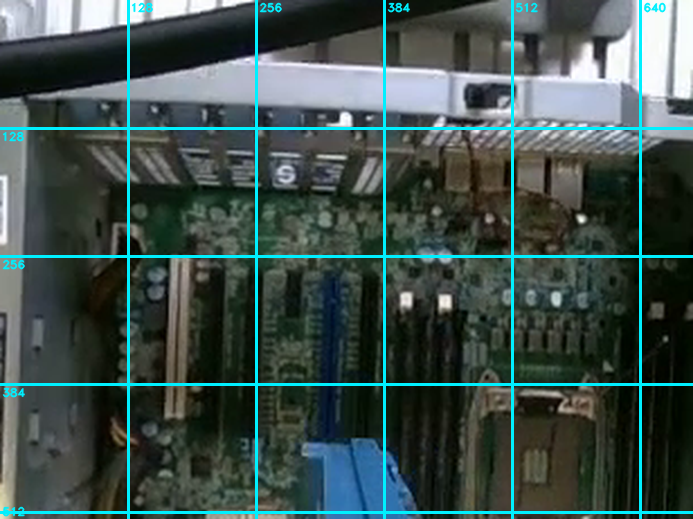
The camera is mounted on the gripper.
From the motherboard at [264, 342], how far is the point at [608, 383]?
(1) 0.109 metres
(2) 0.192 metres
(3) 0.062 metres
(2) 0.192 metres
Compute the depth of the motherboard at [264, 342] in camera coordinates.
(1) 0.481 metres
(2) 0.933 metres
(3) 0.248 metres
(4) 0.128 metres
(1) 0.481 metres
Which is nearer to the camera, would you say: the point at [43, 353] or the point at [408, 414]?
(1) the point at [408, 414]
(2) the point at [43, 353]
(2) the point at [43, 353]
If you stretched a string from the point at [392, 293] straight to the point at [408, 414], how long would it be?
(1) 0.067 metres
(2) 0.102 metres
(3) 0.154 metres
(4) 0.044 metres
(1) 0.067 metres
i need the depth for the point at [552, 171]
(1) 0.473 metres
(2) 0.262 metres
(1) 0.473 metres
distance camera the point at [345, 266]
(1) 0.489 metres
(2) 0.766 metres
(1) 0.489 metres
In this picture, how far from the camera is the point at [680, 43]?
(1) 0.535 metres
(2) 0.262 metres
(1) 0.535 metres
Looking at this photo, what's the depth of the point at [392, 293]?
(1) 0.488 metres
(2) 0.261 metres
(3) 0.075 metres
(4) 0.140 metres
(1) 0.488 metres
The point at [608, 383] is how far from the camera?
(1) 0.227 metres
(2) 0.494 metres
(2) 0.494 metres
